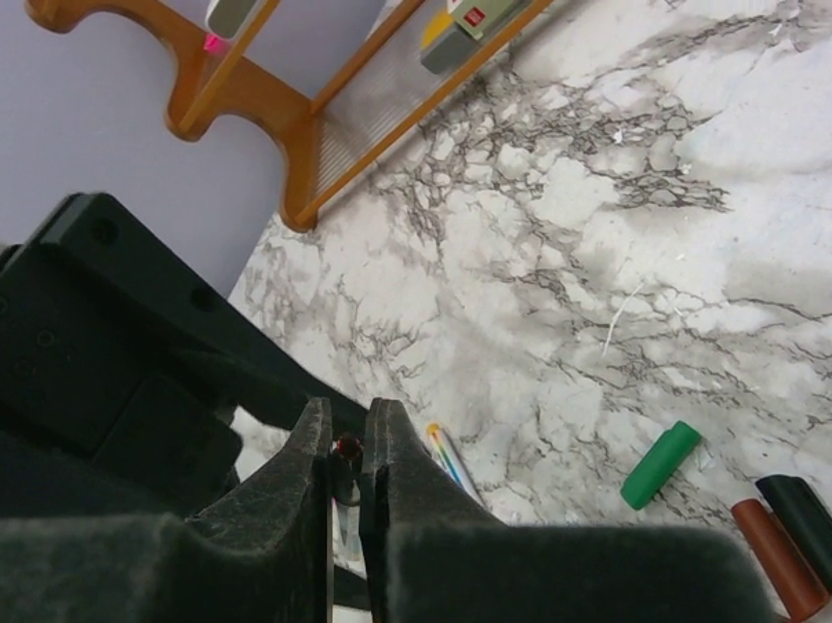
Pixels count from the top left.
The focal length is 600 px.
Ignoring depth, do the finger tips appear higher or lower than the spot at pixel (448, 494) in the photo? higher
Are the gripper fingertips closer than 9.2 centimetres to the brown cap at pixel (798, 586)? no
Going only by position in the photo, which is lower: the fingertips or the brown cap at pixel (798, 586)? the brown cap at pixel (798, 586)
